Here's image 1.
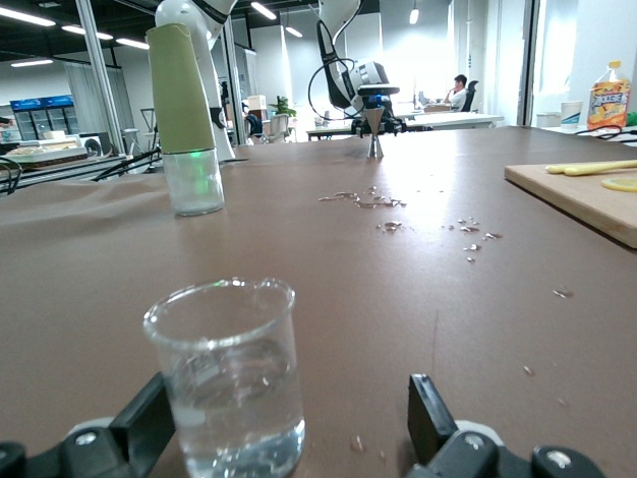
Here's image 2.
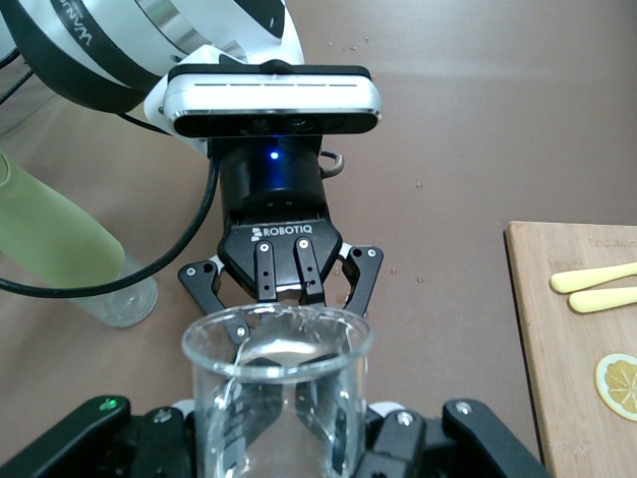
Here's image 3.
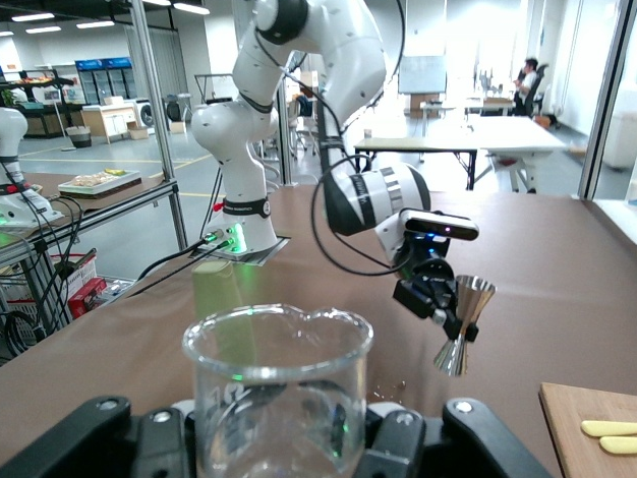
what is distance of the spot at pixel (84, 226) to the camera Approx. 1499 millimetres
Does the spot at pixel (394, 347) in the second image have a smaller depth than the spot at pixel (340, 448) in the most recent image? Nope
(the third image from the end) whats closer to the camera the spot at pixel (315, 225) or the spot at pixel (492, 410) The spot at pixel (492, 410)
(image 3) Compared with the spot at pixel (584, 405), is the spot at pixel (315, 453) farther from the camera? Nope
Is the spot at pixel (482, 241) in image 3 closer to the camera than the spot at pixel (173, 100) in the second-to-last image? Nope
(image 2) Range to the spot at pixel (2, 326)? Approx. 452 millimetres
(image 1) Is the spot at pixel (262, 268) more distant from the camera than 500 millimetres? Nope
